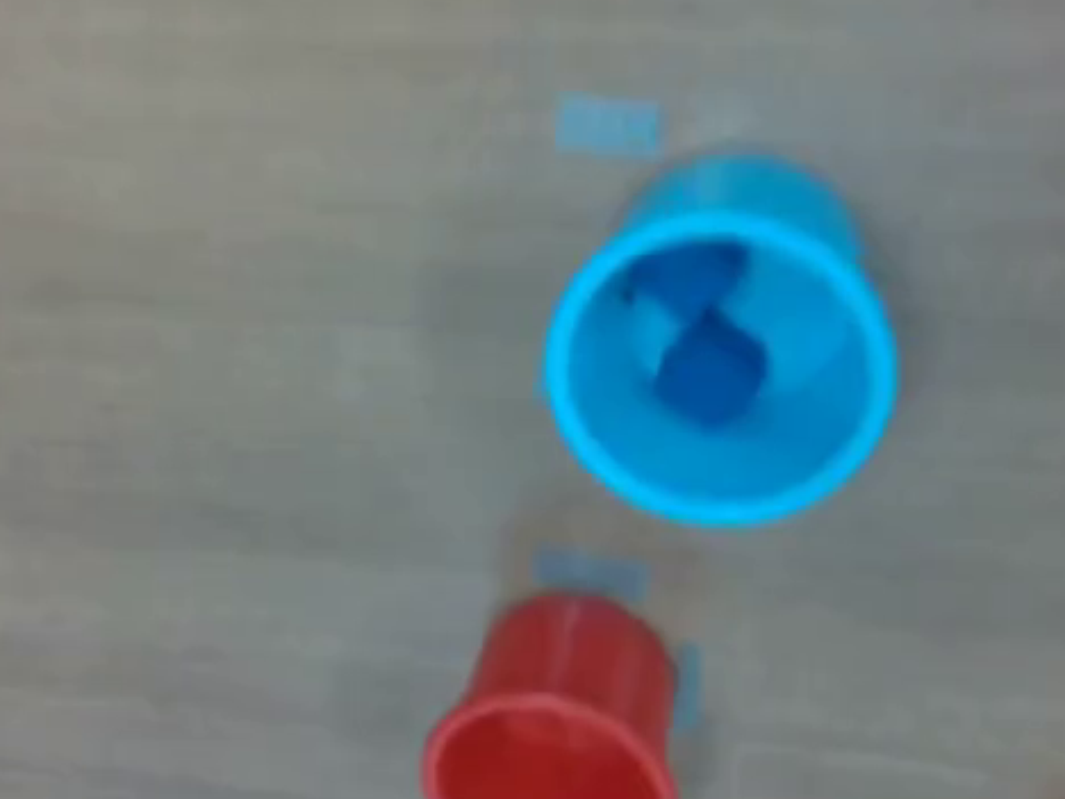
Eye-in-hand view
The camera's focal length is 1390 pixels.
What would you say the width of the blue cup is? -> The blue cup has a width of 3.9 in.
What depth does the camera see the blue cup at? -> The image puts the blue cup at a depth of 17.9 in.
